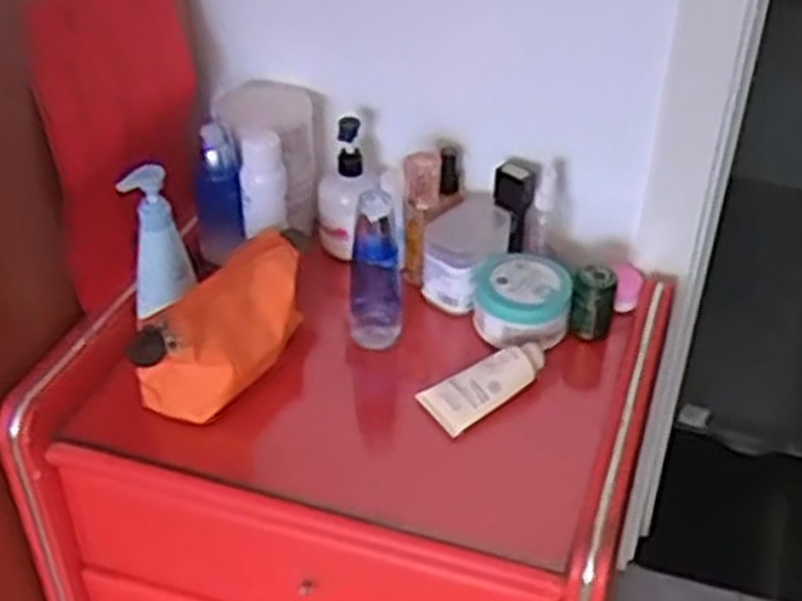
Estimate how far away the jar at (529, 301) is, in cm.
102.5
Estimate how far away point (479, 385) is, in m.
0.944
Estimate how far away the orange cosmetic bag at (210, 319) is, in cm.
93.8
